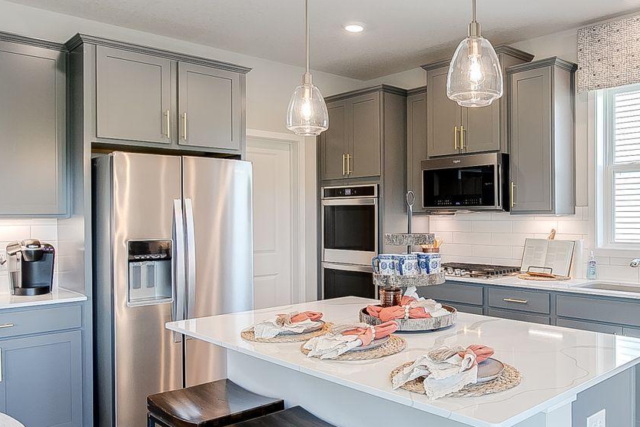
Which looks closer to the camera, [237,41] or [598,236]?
[598,236]

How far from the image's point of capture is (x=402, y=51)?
4649 mm

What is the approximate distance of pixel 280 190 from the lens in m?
5.34

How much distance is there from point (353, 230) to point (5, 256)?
2.35 metres

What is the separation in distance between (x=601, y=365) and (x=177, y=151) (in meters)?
3.37

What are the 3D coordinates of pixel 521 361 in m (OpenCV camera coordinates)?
(0.63, 0.46, 1.72)

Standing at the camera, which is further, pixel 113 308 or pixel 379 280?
pixel 113 308

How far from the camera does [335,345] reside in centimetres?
186

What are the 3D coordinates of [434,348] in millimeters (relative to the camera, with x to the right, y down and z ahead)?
(397, 463, 1942)

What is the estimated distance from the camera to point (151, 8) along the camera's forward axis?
3.96 m

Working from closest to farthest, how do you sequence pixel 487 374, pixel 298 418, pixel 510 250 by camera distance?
1. pixel 487 374
2. pixel 298 418
3. pixel 510 250

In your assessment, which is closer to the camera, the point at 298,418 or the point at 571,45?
the point at 298,418

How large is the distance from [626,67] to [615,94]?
0.93 feet

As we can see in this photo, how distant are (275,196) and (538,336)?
352 cm

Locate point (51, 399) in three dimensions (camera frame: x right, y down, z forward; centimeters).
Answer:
(-149, 107, 368)

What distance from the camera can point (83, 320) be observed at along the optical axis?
3.79 m

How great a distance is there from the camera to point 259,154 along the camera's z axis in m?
5.21

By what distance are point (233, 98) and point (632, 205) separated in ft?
9.48

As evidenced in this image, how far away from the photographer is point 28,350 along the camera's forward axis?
3.63 meters

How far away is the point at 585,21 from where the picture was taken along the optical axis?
367 centimetres

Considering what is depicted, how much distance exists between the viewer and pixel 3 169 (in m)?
3.77

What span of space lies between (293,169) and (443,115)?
5.12ft

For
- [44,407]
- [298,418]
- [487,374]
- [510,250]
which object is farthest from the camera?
[510,250]
